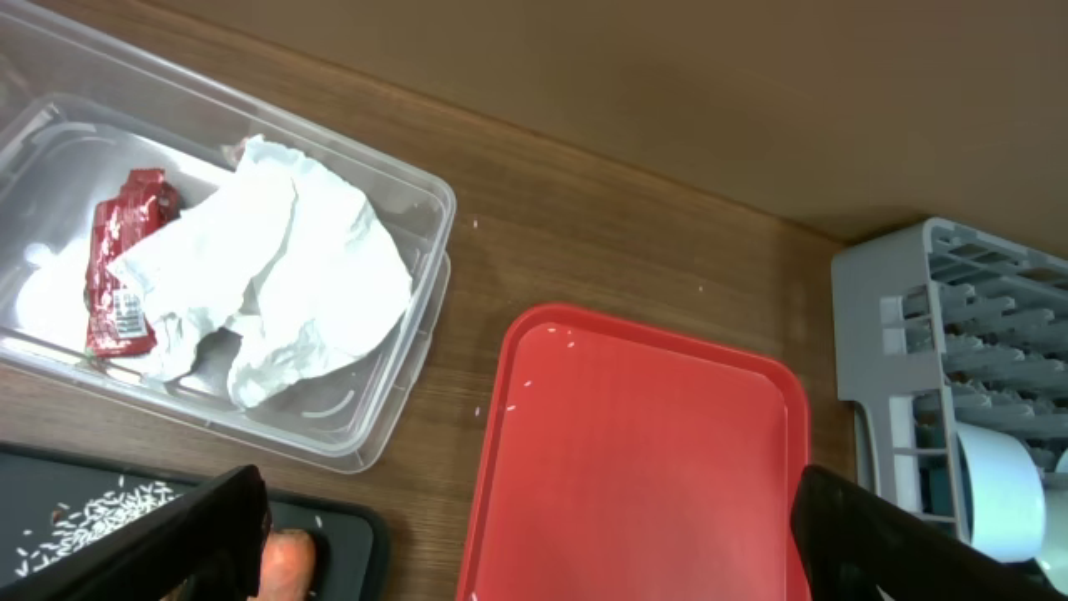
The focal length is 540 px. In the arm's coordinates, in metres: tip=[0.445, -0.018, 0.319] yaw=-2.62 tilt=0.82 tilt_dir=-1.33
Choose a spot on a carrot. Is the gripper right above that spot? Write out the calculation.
Carrot: pixel (287, 566)
Going straight down, the gripper lands at: (399, 482)
Offset right in the picture ≈ -0.065 m
Offset up in the picture ≈ -0.049 m
Picture right, in the arm's axes = (cos(yaw), sin(yaw)) = (cos(-2.62), sin(-2.62)) = (-0.867, -0.498)
Picture up, in the arm's axes = (-sin(yaw), cos(yaw)) = (0.498, -0.867)
Move = offset right × picture right + offset up × picture up = -0.065 × (-0.867, -0.498) + (-0.049) × (0.498, -0.867) = (0.032, 0.075) m
Target = tip + move = (0.445, -0.018) + (0.032, 0.075) = (0.477, 0.057) m
Distance to move = √(0.032² + 0.075²) = 0.082 m
Lined up (within 0.02 m)? 0.082 ≥ 0.02, so no
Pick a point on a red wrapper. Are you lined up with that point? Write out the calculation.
Red wrapper: pixel (139, 211)
Going straight down, the gripper lands at: (399, 482)
Offset right in the picture ≈ -0.191 m
Offset up in the picture ≈ 0.172 m
Picture right, in the arm's axes = (cos(yaw), sin(yaw)) = (cos(-2.62), sin(-2.62)) = (-0.867, -0.498)
Picture up, in the arm's axes = (-sin(yaw), cos(yaw)) = (0.498, -0.867)
Move = offset right × picture right + offset up × picture up = -0.191 × (-0.867, -0.498) + 0.172 × (0.498, -0.867) = (0.251, -0.054) m
Target = tip + move = (0.445, -0.018) + (0.251, -0.054) = (0.696, -0.072) m
Distance to move = √(0.251² + (-0.054)²) = 0.257 m
Lined up (within 0.02 m)? 0.257 ≥ 0.02, so no
